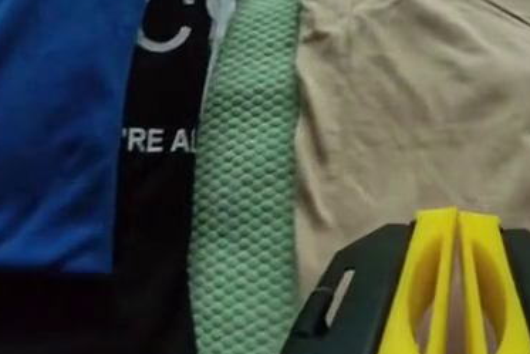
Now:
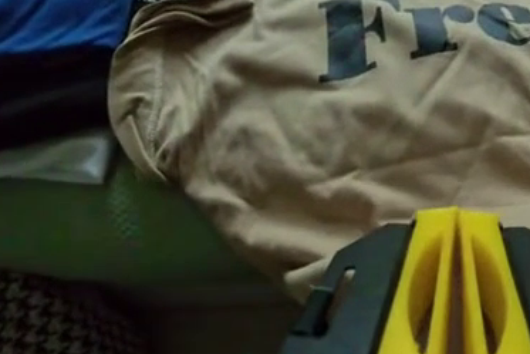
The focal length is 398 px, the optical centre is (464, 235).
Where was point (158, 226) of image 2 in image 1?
out of view
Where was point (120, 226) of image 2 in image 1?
out of view
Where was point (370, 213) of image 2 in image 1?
out of view
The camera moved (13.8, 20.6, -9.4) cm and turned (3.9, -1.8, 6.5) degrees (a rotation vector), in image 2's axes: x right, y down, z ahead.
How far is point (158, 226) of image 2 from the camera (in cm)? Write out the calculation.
Same point in image 1: out of view, so can't triangulate
Estimated depth ≈ 26.9 cm
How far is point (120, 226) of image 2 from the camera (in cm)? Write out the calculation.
Same point in image 1: out of view, so can't triangulate
Estimated depth ≈ 26.2 cm
